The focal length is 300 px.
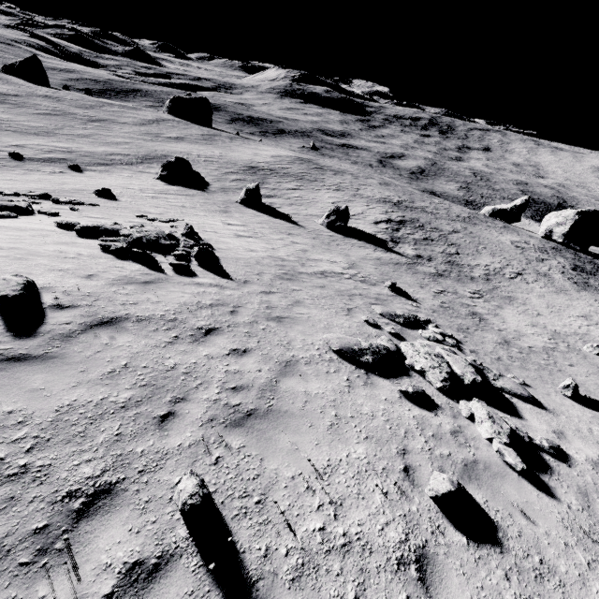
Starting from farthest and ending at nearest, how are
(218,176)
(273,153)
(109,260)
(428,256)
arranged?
(273,153) > (218,176) > (428,256) > (109,260)

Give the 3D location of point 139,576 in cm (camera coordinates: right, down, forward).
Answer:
(-165, 287, 311)

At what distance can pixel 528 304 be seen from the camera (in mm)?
21484

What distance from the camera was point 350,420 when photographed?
585cm

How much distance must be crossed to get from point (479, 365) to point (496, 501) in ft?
17.9

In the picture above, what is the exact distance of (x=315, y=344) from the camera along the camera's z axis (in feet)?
27.3

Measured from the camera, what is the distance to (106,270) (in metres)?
9.11

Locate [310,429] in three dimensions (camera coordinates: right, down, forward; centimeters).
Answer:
(19, 234, 541)

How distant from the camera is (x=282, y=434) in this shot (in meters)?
5.14

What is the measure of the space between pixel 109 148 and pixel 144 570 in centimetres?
5270

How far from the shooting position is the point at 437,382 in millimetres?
7855

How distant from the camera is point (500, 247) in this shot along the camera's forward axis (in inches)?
1353

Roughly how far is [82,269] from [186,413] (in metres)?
6.43

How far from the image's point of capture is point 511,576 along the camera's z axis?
3973mm

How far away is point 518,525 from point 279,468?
12.8ft

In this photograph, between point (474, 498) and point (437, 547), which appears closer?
point (437, 547)

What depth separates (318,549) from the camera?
146 inches

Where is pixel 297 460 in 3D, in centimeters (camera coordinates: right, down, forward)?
(-4, 257, 477)

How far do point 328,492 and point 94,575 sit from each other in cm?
286

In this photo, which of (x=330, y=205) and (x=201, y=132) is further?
(x=201, y=132)

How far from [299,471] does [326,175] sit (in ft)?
166

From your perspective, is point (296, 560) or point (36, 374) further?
point (36, 374)

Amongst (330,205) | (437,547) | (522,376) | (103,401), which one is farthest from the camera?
(330,205)
